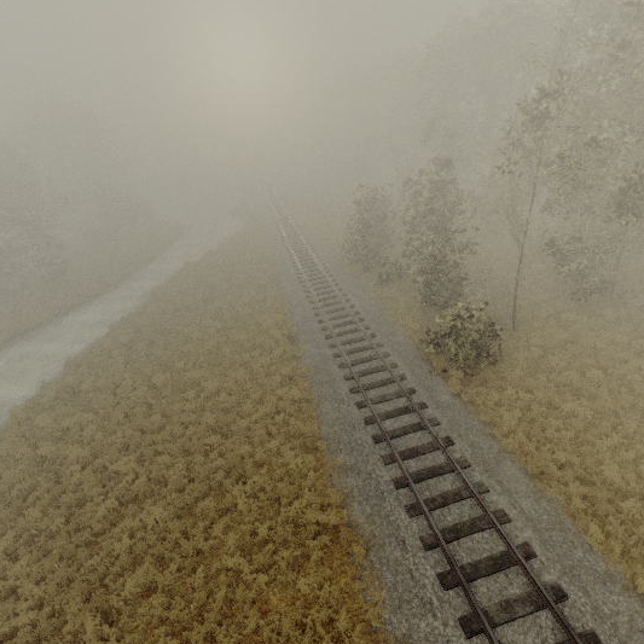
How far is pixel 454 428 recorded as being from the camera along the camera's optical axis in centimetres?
1355

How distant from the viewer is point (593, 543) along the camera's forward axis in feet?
31.5

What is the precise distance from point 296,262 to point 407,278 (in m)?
9.90

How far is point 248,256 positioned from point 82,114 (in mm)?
30078

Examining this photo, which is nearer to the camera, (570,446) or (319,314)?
(570,446)

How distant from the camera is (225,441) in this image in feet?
51.4

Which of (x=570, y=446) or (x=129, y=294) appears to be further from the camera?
(x=129, y=294)

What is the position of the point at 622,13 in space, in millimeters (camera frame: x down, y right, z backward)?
(-11672, 11409, -14269)

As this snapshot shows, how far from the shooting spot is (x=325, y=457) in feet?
45.3

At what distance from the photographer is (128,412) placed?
1815 centimetres

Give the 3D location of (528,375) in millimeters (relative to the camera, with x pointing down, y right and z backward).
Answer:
(2244, 8763, -16098)

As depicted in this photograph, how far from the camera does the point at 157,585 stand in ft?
35.6

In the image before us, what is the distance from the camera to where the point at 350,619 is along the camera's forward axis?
9.41 metres

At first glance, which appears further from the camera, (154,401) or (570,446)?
(154,401)

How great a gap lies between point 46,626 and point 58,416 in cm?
1064

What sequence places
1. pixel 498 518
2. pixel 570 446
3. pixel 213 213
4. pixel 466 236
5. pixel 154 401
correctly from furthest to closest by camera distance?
pixel 213 213 → pixel 466 236 → pixel 154 401 → pixel 570 446 → pixel 498 518

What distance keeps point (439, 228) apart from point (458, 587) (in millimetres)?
17532

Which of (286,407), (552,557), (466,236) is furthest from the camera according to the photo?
(466,236)

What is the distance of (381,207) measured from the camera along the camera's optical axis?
32.0m
